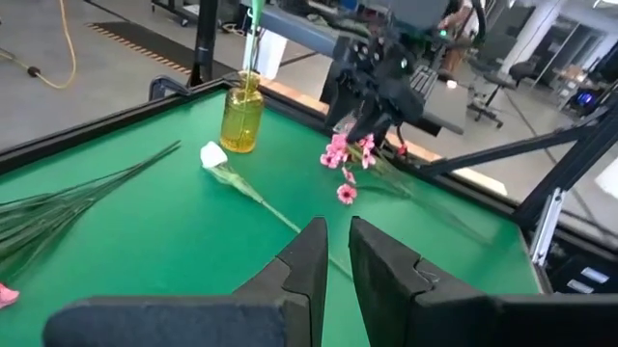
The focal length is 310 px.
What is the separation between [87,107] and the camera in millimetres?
1941

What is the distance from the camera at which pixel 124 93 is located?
2194 millimetres

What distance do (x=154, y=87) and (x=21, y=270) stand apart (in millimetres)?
422

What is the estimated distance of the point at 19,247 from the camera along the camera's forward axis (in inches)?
11.70

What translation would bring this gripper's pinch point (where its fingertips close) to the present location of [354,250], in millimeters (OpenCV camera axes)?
(3, 4, -14)

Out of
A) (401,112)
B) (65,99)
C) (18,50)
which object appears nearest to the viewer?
(401,112)

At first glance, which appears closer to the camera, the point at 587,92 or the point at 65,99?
the point at 65,99

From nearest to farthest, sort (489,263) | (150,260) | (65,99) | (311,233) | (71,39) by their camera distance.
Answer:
(311,233) < (150,260) < (489,263) < (65,99) < (71,39)

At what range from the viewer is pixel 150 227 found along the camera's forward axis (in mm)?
367

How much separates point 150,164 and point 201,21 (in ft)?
7.179

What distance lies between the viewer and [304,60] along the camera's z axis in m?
3.935

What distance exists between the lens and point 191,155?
0.500 metres

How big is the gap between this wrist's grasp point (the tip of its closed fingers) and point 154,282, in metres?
0.282

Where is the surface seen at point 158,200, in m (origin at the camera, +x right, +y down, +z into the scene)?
(-0.199, 0.031, 0.405)

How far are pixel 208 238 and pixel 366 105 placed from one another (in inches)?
10.64

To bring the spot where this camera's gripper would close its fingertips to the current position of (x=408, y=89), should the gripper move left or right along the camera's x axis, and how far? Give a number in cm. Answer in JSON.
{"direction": "right", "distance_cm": 11.0}

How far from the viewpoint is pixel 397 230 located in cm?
51.1

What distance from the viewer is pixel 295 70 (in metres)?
3.548

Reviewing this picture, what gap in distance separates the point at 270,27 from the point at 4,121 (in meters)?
1.632

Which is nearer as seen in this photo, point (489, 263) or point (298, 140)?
point (489, 263)

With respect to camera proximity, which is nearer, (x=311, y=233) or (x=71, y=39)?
(x=311, y=233)

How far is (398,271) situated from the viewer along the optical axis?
68mm

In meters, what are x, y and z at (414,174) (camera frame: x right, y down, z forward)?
(0.225, -0.003, 0.684)

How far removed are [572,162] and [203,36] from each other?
2.391 meters

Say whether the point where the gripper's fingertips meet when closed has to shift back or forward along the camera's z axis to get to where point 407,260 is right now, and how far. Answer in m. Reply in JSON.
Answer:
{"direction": "back", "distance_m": 0.037}

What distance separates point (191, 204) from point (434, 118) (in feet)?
2.348

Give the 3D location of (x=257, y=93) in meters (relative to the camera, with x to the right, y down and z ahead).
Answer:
(-0.090, -0.139, 0.519)
